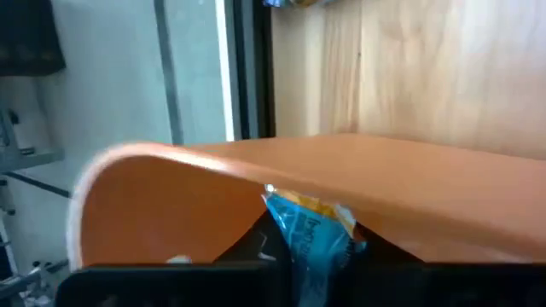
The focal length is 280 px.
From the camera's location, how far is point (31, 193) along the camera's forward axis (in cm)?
272.2

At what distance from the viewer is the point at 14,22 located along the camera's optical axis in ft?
5.620

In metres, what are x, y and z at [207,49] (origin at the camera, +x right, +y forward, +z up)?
(-0.307, 1.247, 0.482)

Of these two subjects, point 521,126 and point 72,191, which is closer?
point 521,126

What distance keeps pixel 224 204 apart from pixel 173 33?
1.437 metres

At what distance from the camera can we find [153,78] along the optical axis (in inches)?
58.28

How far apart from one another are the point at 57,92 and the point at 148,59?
44.16 inches

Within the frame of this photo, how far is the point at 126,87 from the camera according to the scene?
1.615 metres

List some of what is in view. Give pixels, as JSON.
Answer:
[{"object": "bright blue granola bar", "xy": [311, 229]}]

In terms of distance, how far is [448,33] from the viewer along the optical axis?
0.121 meters

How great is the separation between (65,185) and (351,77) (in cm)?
289.9

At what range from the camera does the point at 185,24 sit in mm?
1278

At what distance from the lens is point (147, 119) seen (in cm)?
159.0

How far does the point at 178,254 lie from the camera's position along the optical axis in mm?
115

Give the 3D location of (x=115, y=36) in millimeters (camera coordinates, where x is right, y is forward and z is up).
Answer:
(-909, 1557, 683)

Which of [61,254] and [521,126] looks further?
[61,254]

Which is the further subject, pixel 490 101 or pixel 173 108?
pixel 173 108
